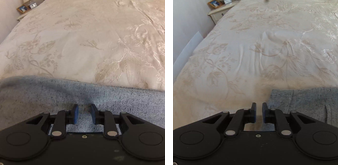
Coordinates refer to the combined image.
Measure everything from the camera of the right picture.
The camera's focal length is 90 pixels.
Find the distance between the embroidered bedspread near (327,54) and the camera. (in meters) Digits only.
0.198
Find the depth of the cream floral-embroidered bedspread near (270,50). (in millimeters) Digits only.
238
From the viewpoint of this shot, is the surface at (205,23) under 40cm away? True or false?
false
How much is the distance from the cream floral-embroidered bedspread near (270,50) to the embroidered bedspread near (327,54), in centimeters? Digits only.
16.6
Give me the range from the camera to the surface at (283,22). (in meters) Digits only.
0.307
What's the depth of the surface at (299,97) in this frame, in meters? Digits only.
0.150
